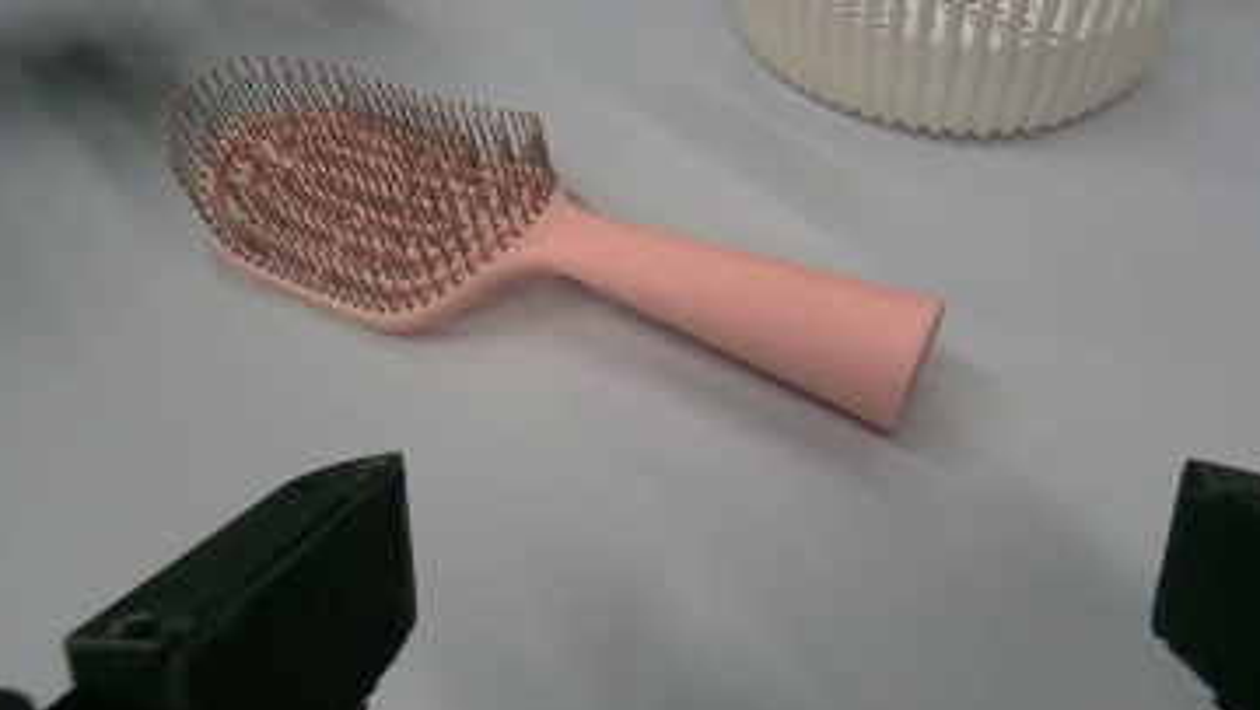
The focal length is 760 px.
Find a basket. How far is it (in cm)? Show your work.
Pixel: (960, 61)
Edge pixels: (768, 68), (1149, 68)
Size in the image = 1149 − 768 = 381 px
True size ≈ 11.6 cm
Distance = focal length × true size / size in the image = 760 × 11.6 / 381 = 23.1 cm
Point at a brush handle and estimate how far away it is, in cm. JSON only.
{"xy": [754, 316], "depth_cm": 16.8}
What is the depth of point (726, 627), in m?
0.15
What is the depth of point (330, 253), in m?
0.21
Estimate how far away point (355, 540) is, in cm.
7.5
